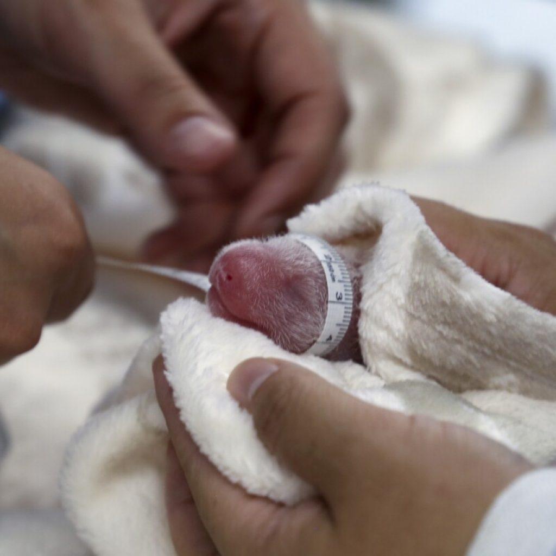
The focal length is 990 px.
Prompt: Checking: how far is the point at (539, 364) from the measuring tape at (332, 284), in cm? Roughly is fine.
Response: 6

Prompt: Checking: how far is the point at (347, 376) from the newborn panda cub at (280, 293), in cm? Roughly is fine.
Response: 3

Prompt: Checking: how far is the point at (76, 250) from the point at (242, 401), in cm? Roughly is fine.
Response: 8

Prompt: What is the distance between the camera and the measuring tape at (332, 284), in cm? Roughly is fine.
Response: 27

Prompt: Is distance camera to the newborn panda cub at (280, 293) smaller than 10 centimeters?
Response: No.

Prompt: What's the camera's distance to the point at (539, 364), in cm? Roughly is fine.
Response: 27

